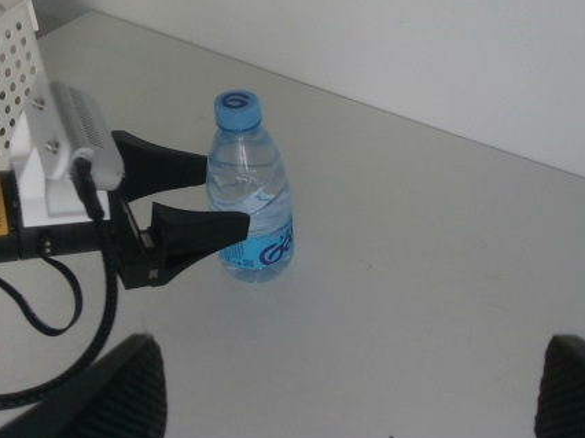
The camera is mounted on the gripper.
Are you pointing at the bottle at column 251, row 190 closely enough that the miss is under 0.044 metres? No
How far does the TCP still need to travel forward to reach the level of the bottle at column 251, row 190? ~33.4 centimetres
